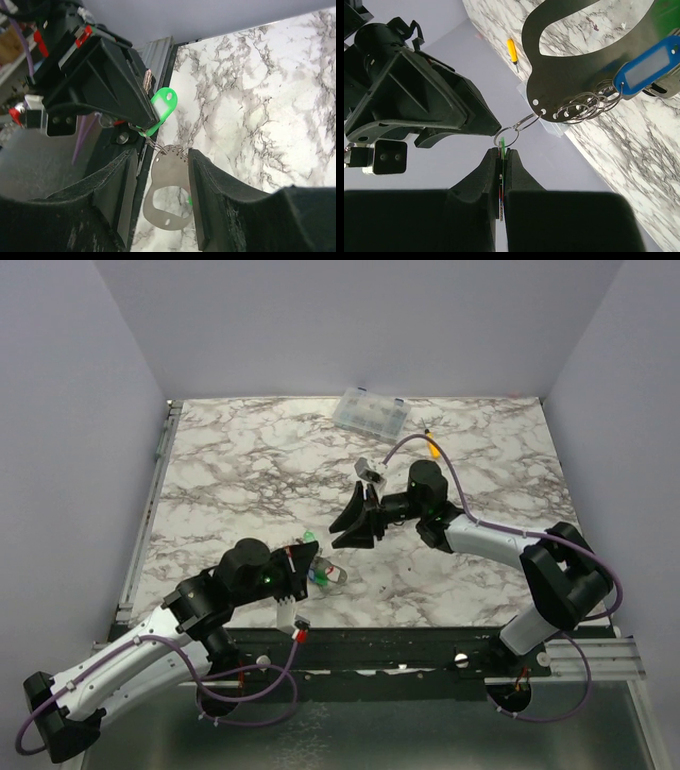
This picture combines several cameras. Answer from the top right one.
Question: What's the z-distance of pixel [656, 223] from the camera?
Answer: Roughly 529 millimeters

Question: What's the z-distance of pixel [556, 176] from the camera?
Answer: Roughly 715 millimeters

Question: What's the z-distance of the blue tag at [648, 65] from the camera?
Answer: Roughly 129 millimeters

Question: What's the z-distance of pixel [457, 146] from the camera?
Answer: Roughly 759 millimeters

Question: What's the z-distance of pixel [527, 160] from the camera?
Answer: Roughly 734 millimeters

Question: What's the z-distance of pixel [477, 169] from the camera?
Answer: Roughly 102 millimeters

